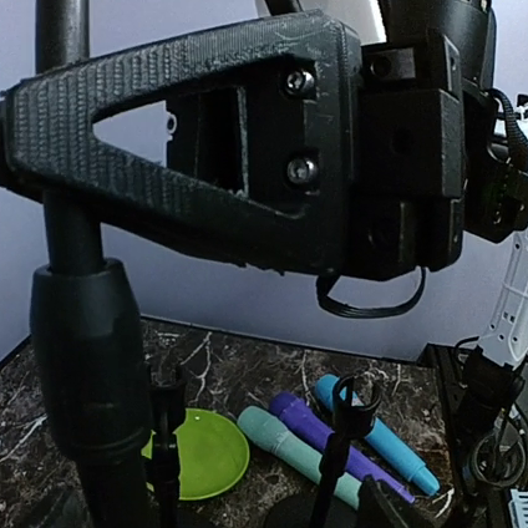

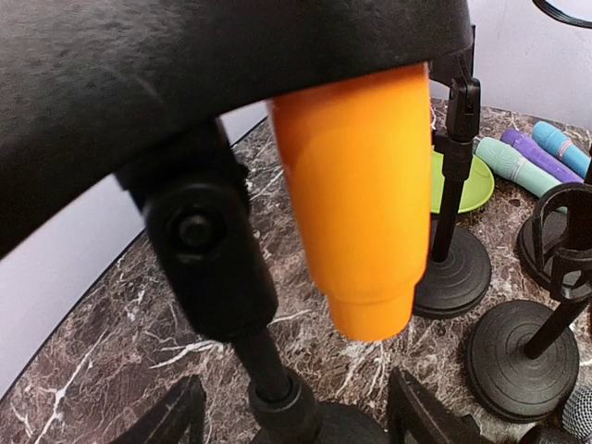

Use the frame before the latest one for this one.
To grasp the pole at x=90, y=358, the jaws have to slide left.
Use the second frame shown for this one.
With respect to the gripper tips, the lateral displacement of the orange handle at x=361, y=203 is 11 millimeters right.
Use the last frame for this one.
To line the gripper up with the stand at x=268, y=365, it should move 8 millimeters left and 12 millimeters up.
